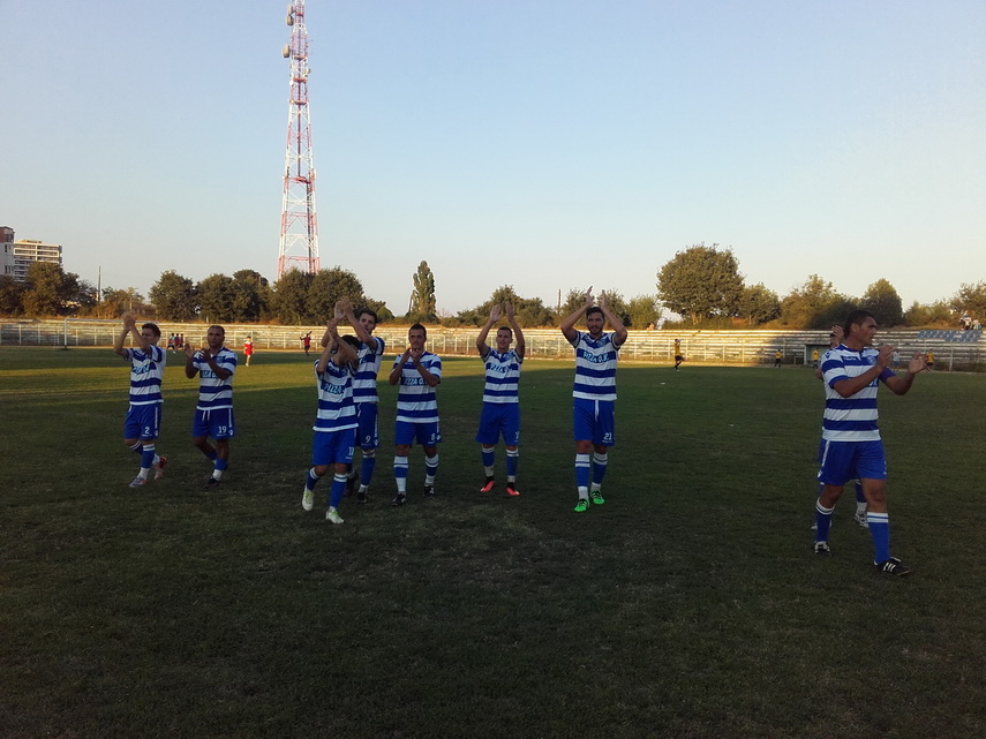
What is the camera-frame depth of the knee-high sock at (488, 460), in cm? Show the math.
Edge pixels: (488, 447), (489, 477)
Physical size parallel to the image plane ≈ 31.5 cm
Size in pixels = √((489 - 488)² + (477 - 447)²) = 30 px
Focal length ≈ 880 px
Distance from the camera = focal length · physical size / size in pixels = 880 · 31.5 / 30 = 924.0 cm
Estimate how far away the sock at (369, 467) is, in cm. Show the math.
Edge pixels: (370, 452), (364, 487)
Physical size parallel to the image plane ≈ 34.8 cm
Size in pixels = √((370 - 364)² + (487 - 452)²) = 36 px
Distance from the camera = focal length · physical size / size in pixels = 880 · 34.8 / 36 = 850.7 cm
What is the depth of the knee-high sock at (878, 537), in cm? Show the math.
Edge pixels: (877, 512), (881, 563)
Physical size parallel to the image plane ≈ 35.7 cm
Size in pixels = √((881 - 877)² + (563 - 512)²) = 51 px
Distance from the camera = focal length · physical size / size in pixels = 880 · 35.7 / 51 = 616.0 cm
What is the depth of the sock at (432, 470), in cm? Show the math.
Edge pixels: (431, 454), (431, 487)
Physical size parallel to the image plane ≈ 32.7 cm
Size in pixels = 487 - 454 = 33 px
Distance from the camera = focal length · physical size / size in pixels = 880 · 32.7 / 33 = 872.0 cm
